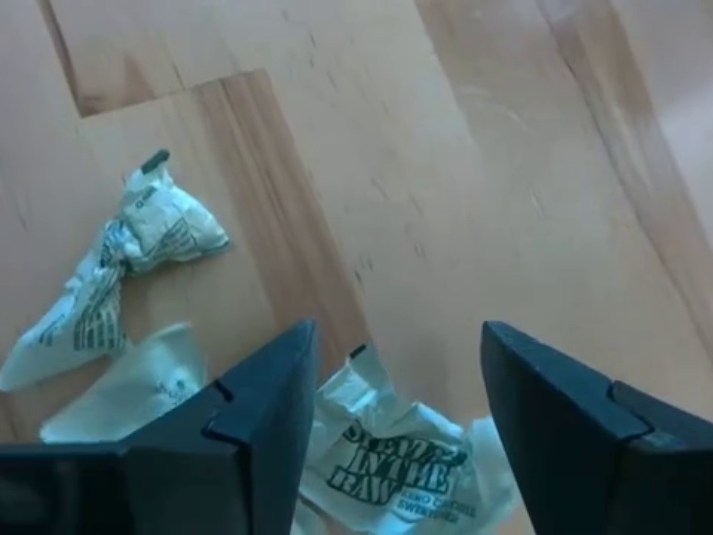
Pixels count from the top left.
Camera distance of pixel (531, 124)?
A. 185 millimetres B. 128 millimetres
B

Work out how far pixel (199, 345) is from the camera's viewpoint.
A. 54 millimetres B. 106 millimetres
B

Is the camera more than 50 millimetres away from pixel (233, 110)?
A. No B. Yes
B

How do pixel (381, 372) and pixel (534, 419) compare, which is closer to the camera?
A. pixel (381, 372) B. pixel (534, 419)
B

